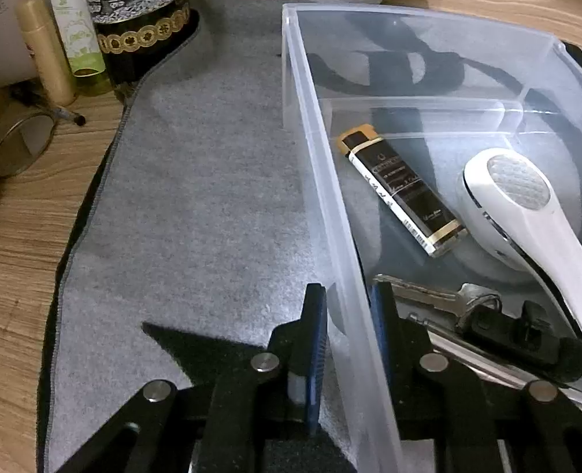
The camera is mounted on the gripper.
> Give an estimate of the distance between the point at (x=400, y=71) and the point at (x=575, y=169). I need it in cm. No need to be exact. Just the number.
15
> how far behind the point at (x=161, y=392), depth-wise, is the point at (x=575, y=169)? I need it in cm. No need to be exact. Just the number.
11
> Distance of the point at (x=422, y=175) from the lens? I need it in cm. No need to be exact. Just the number.
18
> Give me the depth of the point at (x=254, y=160). I need it in cm. No need to be exact. Just the number.
19
